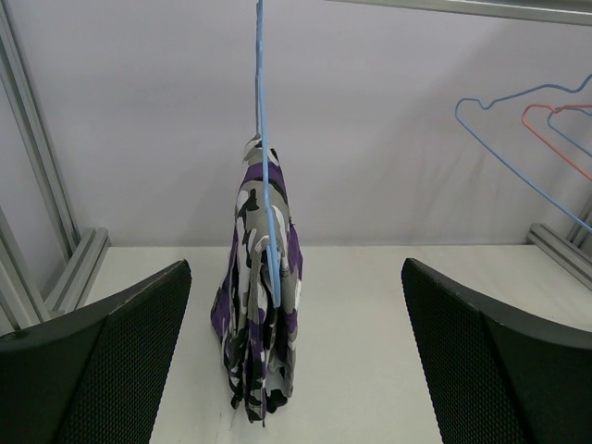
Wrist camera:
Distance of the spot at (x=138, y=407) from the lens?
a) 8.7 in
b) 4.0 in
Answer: b) 4.0 in
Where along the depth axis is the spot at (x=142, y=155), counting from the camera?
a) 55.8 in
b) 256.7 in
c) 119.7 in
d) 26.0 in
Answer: d) 26.0 in
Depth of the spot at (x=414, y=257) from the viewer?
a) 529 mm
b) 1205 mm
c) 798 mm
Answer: c) 798 mm
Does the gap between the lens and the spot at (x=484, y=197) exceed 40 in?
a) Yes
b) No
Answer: b) No
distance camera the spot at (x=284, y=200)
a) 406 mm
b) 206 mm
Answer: a) 406 mm
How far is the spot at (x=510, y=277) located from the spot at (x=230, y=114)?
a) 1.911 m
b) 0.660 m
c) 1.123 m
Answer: b) 0.660 m
